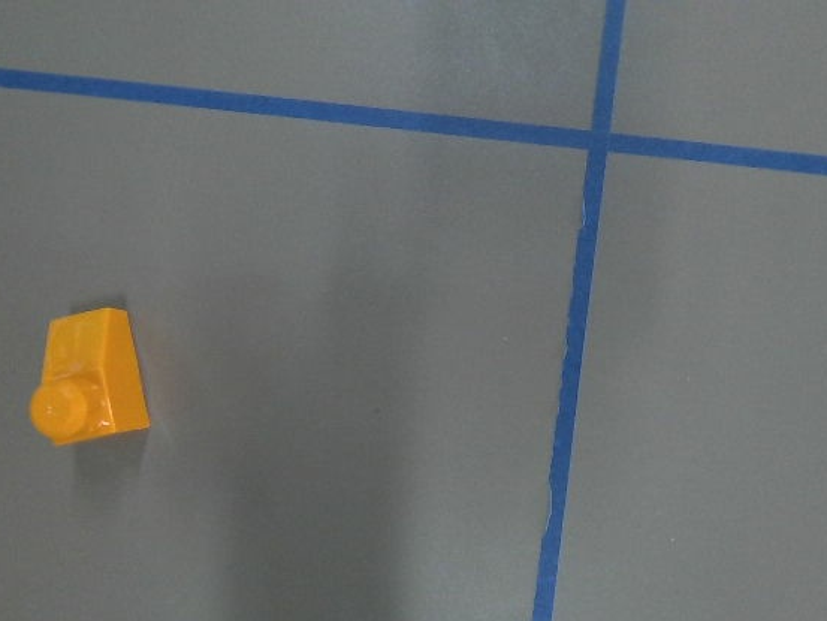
To grasp the orange block @ (90, 397), the gripper must open about 4.9 cm.
